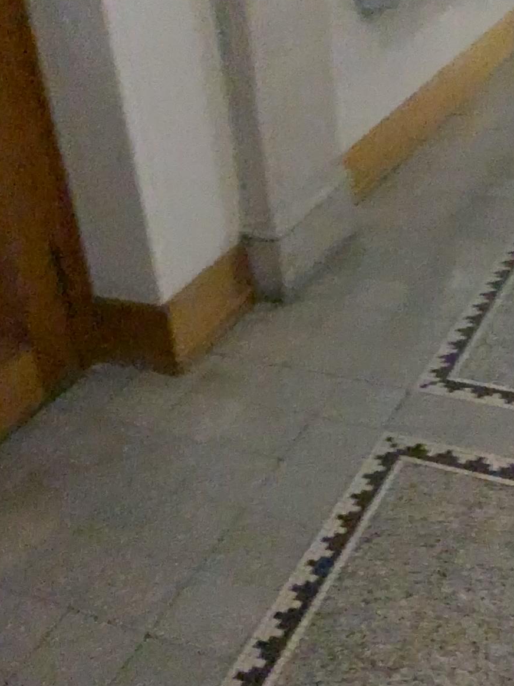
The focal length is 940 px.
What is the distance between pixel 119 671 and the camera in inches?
74.8

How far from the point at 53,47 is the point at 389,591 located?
5.26 ft

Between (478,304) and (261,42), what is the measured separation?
1076 millimetres

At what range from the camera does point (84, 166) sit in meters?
2.61

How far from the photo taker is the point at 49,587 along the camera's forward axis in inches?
83.8

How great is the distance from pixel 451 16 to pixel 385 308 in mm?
2517

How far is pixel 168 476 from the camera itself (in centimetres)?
242

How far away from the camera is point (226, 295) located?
3071 millimetres

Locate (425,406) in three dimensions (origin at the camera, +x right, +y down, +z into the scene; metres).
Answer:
(0.46, 0.17, 2.55)

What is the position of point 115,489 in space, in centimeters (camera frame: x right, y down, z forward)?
(-35, 37, 240)

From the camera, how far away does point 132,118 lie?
253 centimetres

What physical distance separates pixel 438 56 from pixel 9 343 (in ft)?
10.0

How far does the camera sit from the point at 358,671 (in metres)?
1.83

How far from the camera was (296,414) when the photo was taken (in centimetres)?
259

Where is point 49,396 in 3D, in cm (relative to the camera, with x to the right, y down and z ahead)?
(-61, 16, 281)

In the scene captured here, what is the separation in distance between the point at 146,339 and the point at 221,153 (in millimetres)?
645

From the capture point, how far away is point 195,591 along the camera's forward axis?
6.75ft
